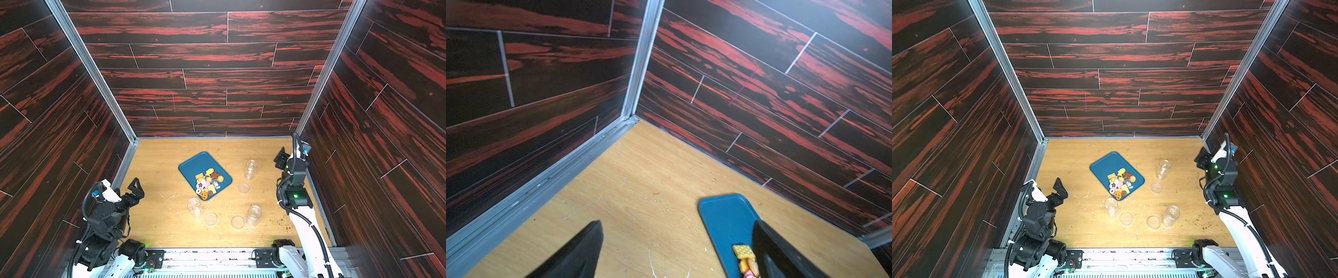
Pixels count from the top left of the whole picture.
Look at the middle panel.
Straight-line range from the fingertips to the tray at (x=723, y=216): 433 millimetres.
